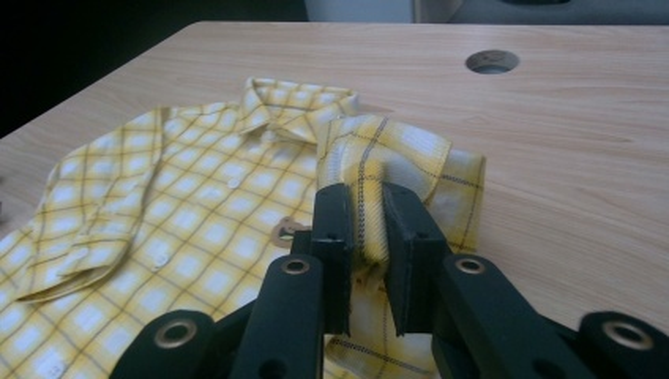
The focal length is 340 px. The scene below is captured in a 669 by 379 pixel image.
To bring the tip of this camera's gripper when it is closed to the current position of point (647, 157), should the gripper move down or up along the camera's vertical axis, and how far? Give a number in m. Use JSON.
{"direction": "up", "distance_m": 0.027}

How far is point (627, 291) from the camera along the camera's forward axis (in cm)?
17.1

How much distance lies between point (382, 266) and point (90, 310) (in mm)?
227

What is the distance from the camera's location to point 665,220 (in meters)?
0.192

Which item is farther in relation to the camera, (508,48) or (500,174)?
(508,48)

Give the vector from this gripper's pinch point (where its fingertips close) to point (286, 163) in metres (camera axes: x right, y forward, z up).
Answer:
(-0.049, 0.177, 0.028)

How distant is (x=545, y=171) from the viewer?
23.3 cm

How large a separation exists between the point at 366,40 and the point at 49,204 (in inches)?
14.84

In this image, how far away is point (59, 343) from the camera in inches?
8.28

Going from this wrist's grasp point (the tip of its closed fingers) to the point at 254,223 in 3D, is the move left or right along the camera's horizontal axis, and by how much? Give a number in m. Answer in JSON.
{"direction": "left", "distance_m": 0.067}

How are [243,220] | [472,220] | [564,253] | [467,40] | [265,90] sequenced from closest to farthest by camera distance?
[472,220], [564,253], [243,220], [265,90], [467,40]

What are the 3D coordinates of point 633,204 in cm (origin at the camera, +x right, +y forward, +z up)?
(17.8, 20.2, -0.9)

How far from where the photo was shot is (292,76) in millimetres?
407

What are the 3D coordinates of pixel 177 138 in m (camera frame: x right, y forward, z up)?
(-0.165, 0.360, 0.053)

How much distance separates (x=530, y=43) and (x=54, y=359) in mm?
470

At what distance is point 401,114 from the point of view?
1.018ft

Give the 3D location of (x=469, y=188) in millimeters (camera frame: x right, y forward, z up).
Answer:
(64, 162, 0)

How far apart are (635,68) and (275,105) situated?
317mm

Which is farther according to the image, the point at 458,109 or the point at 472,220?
the point at 458,109

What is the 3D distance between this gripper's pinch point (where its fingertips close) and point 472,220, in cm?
7.5

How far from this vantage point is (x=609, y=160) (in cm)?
22.9

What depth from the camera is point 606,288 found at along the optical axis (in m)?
0.174

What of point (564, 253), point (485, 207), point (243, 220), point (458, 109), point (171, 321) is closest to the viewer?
point (171, 321)

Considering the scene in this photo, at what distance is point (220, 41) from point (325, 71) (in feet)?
0.812

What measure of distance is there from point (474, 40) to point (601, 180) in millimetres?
226

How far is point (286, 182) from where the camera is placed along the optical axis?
275mm

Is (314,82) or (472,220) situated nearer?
(472,220)
